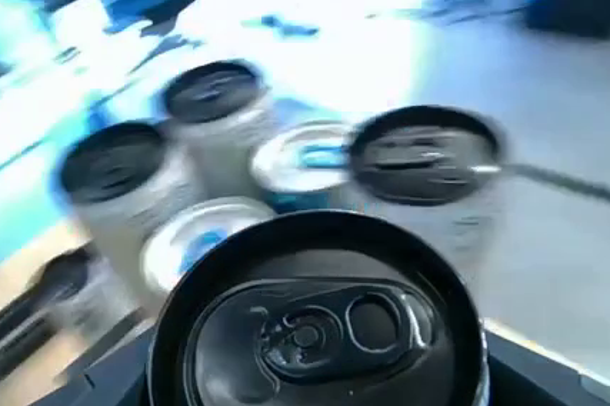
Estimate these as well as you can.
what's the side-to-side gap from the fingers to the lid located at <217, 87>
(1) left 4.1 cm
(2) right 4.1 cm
1
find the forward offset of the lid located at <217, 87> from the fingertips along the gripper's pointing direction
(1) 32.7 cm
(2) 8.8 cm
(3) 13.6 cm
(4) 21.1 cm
3
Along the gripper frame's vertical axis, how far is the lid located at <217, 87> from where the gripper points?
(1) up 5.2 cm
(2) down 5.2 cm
1
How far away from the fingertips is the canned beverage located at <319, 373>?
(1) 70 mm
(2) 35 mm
2
